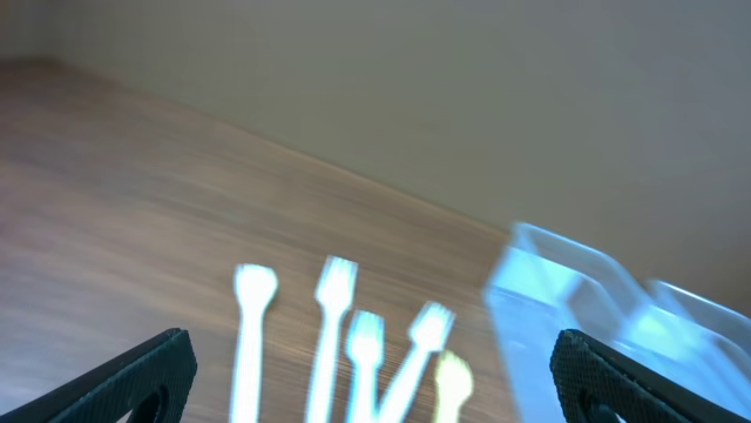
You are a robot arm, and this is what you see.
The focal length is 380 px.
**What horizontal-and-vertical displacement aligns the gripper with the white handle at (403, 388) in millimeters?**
22 right, 189 down

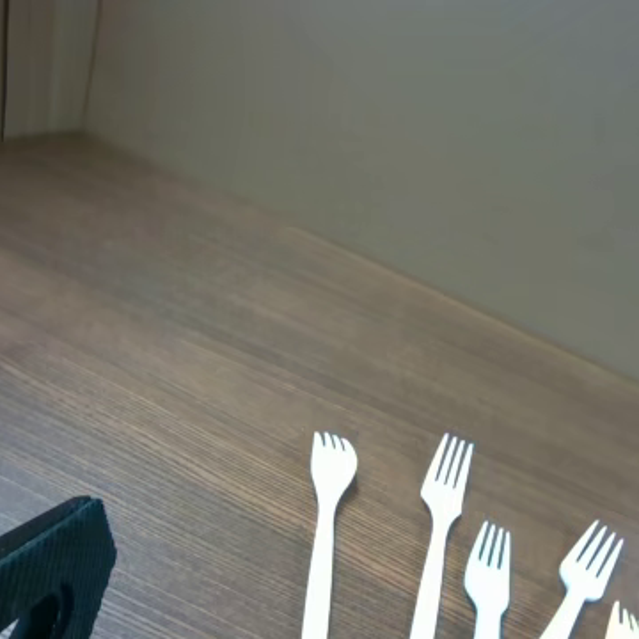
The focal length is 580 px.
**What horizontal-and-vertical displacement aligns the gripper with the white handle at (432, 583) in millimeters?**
24 right, 186 down

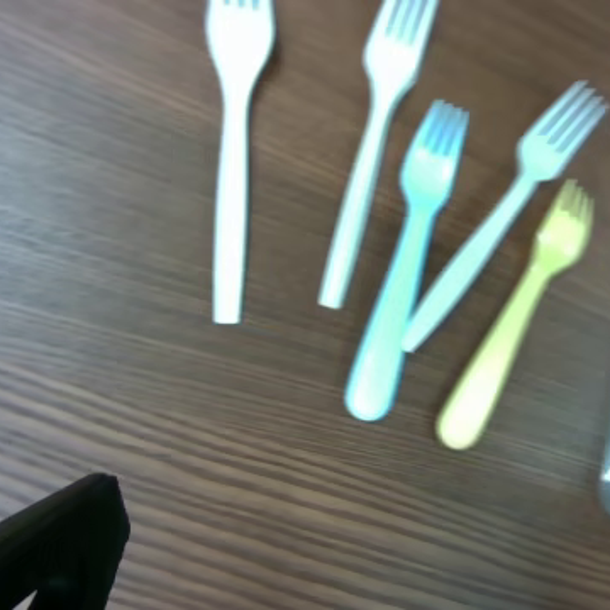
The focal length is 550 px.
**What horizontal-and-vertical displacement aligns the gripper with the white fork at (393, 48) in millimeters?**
3 right, 67 up

